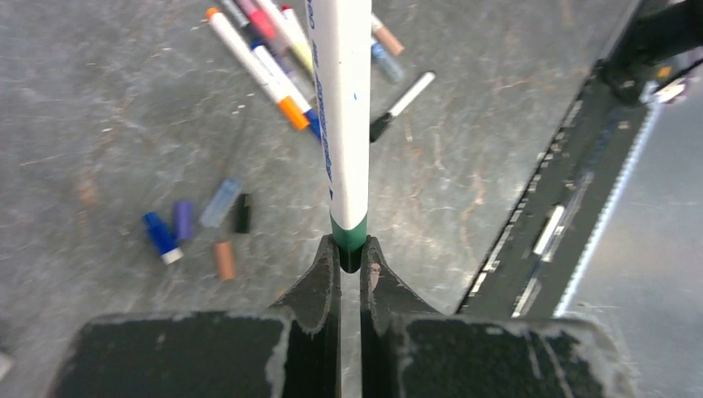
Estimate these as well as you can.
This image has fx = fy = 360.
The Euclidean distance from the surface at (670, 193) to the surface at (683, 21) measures 9.0 inches.
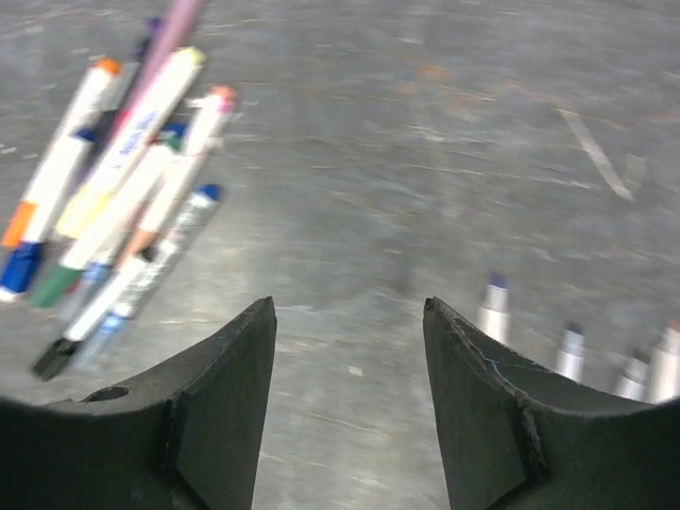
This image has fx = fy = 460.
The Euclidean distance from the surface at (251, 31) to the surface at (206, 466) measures 9.9 inches.
